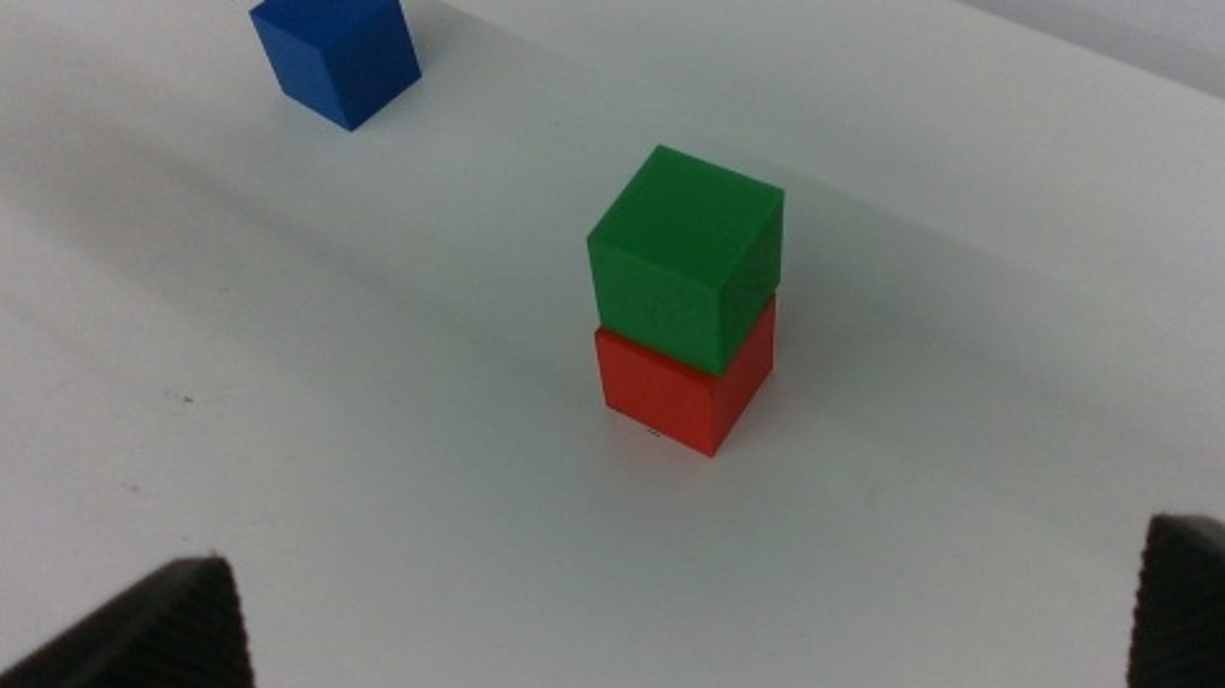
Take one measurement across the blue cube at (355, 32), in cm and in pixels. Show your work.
True span ≈ 7.1 cm
Opposite edges: (282, 84), (399, 2)
Span in the image = √((399 − 282)² + (84 − 2)²) = 143 px
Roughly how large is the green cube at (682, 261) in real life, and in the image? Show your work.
True span ≈ 6.8 cm
Opposite edges: (647, 344), (722, 169)
Span in the image = √((722 − 647)² + (344 − 169)²) = 190 px
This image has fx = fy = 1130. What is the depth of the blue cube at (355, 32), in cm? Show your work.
Depth = focal length × true span ÷ span in the image = 1130 × 7.1 ÷ 143 = 56.1 cm
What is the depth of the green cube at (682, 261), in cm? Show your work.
Depth = focal length × true span ÷ span in the image = 1130 × 6.8 ÷ 190 = 40.4 cm
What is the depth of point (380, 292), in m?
0.495
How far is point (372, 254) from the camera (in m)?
0.507
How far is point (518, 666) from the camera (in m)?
0.398
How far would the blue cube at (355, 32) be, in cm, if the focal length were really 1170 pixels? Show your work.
Depth = focal length × true span ÷ span in the image = 1170 × 7.1 ÷ 143 = 58.1 cm
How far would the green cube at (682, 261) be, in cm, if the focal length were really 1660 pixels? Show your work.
Depth = focal length × true span ÷ span in the image = 1660 × 6.8 ÷ 190 = 59.4 cm
